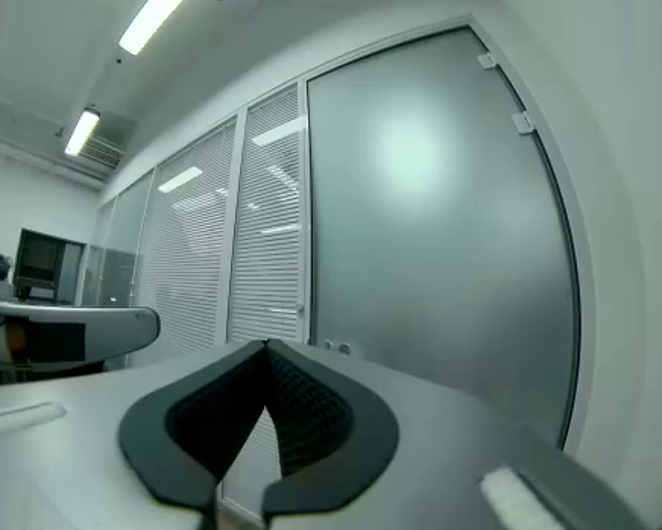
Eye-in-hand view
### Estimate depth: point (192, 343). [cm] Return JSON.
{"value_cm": 102.2}

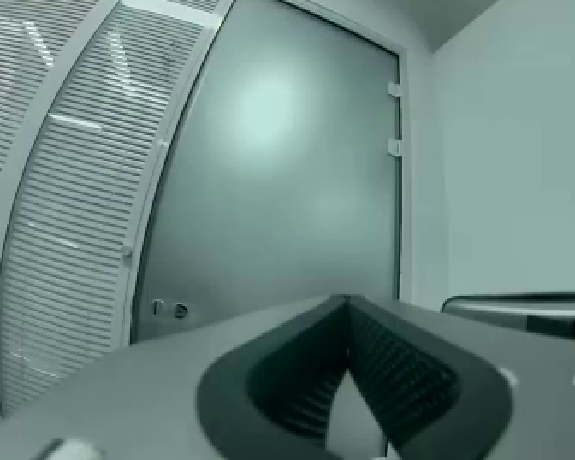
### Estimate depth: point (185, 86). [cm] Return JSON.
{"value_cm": 72.7}

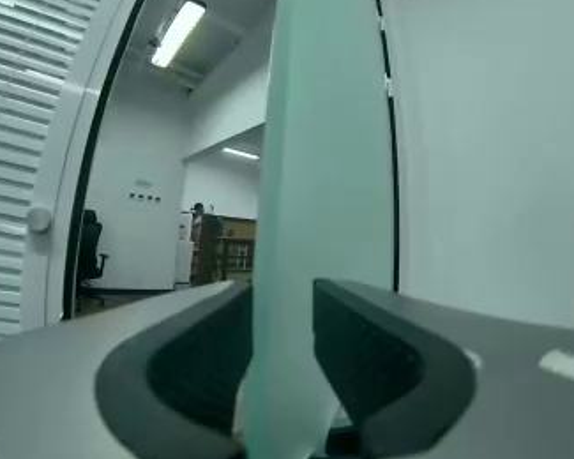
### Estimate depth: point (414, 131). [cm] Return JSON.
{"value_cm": 84.5}

